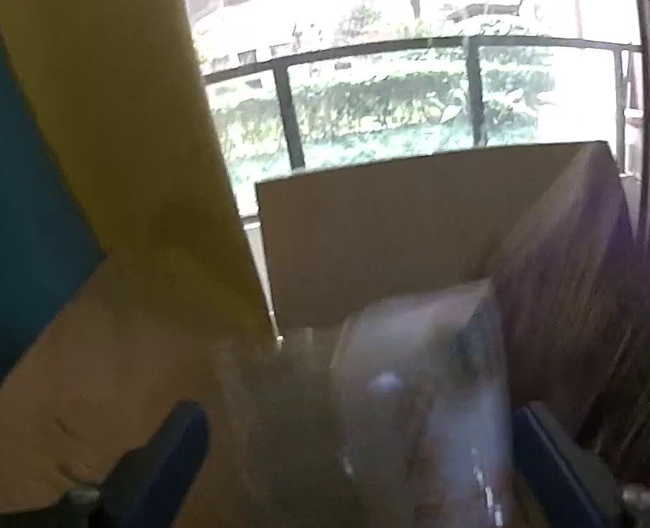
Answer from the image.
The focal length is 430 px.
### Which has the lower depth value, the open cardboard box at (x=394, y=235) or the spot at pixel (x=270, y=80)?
the open cardboard box at (x=394, y=235)

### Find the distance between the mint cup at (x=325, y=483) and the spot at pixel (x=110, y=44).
not visible

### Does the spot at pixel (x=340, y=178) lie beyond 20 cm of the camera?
yes

